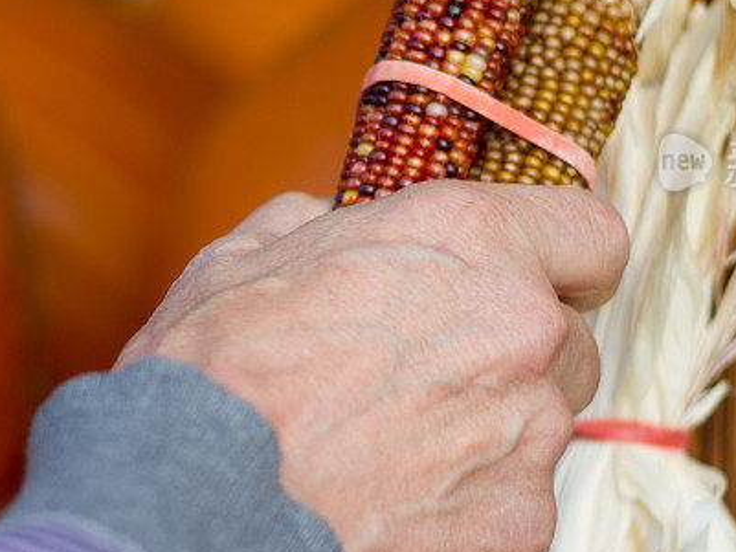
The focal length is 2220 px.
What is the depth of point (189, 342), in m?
0.57
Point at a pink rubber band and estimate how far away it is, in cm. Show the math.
Location: (485, 110)
Edge pixels: (380, 61), (593, 162)
Span in the image = √((593 − 380)² + (162 − 61)²) = 236 px
Physical span ≈ 6.6 cm
Depth = focal length × physical span / span in the image = 2220 × 6.6 / 236 = 62.1 cm
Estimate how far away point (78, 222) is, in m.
1.16
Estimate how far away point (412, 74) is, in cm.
62.2
